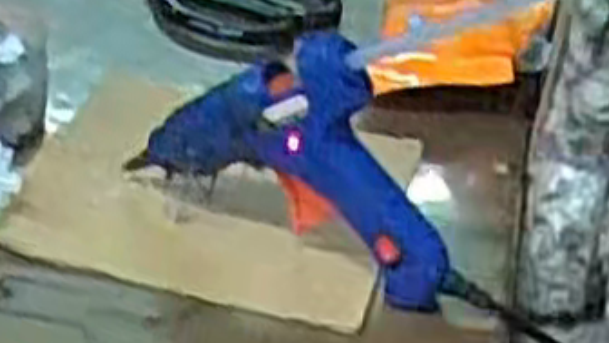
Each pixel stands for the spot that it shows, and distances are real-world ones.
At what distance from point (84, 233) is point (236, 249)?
0.205ft

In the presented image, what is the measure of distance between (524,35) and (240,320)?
0.738 ft

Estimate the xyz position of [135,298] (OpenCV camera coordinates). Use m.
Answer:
(-0.065, 0.049, 0.524)

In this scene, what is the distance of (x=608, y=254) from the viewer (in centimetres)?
60.1

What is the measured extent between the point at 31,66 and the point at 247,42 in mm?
160

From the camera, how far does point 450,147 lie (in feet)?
2.172

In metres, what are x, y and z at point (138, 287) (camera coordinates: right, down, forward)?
(-0.065, 0.045, 0.529)

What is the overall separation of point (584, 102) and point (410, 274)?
0.118 m

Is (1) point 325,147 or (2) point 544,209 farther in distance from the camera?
(2) point 544,209

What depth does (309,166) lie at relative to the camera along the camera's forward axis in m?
0.535

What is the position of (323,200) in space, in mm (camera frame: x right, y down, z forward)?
(7, 12, 541)

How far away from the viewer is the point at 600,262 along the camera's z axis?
60.8 centimetres

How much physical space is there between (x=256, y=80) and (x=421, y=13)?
276 millimetres

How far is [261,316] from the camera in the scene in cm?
52.0

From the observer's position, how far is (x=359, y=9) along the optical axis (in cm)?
81.1

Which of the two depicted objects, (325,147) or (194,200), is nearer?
(325,147)

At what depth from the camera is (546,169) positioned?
63.2cm

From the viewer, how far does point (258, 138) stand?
1.762ft

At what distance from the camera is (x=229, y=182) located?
576 mm

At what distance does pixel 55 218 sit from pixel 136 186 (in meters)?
0.044
